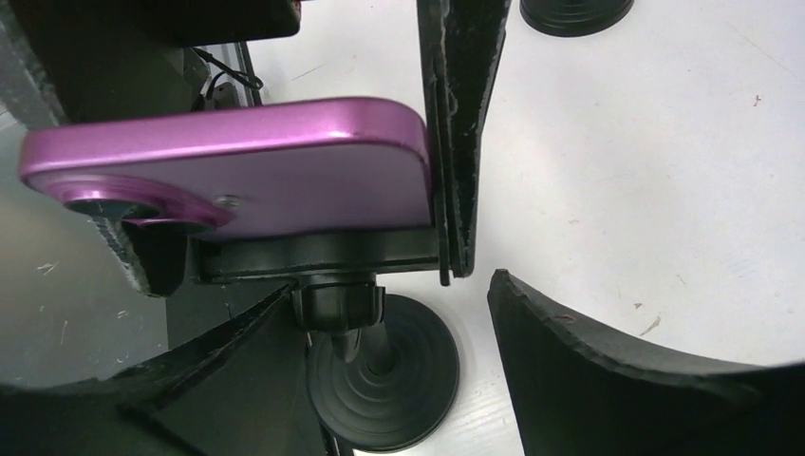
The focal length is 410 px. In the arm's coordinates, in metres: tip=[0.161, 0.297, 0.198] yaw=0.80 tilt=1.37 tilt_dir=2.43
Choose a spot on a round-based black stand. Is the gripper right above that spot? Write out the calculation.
Round-based black stand: pixel (381, 410)
Going straight down, the gripper lands at: (399, 280)
Gap right in the picture ~ -0.064 m
Gap up in the picture ~ -0.032 m
Picture right, in the arm's axes = (cos(yaw), sin(yaw)) = (cos(0.80), sin(0.80)) = (0.697, 0.717)
Picture up, in the arm's axes = (-sin(yaw), cos(yaw)) = (-0.717, 0.697)
Move = gap right * picture right + gap up * picture up = -0.064 * (0.697, 0.717) + (-0.032) * (-0.717, 0.697) = (-0.022, -0.068) m
Target = tip + move = (0.161, 0.297) + (-0.022, -0.068) = (0.139, 0.229) m
Distance to move = sqrt((-0.022)**2 + (-0.068)**2) = 0.071 m
Lined up (within 0.02 m)? 0.071 >= 0.02, so no
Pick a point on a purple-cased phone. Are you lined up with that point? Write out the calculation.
Purple-cased phone: pixel (306, 166)
Going straight down, the gripper lands at: (399, 280)
Gap right in the picture ~ 0.008 m (as if seen from straight overhead; perspective puts the point's pixel left of the landing spot)
Gap up in the picture ~ -0.012 m (as if seen from straight overhead; perspective puts the point's pixel above the landing spot)
Picture right, in the arm's axes = (cos(yaw), sin(yaw)) = (cos(0.80), sin(0.80)) = (0.697, 0.717)
Picture up, in the arm's axes = (-sin(yaw), cos(yaw)) = (-0.717, 0.697)
Move = gap right * picture right + gap up * picture up = 0.008 * (0.697, 0.717) + (-0.012) * (-0.717, 0.697) = (0.014, -0.003) m
Target = tip + move = (0.161, 0.297) + (0.014, -0.003) = (0.175, 0.294) m
Distance to move = sqrt(0.014**2 + (-0.003)**2) = 0.014 m
Lined up (within 0.02 m)? 0.014 < 0.02, so yes
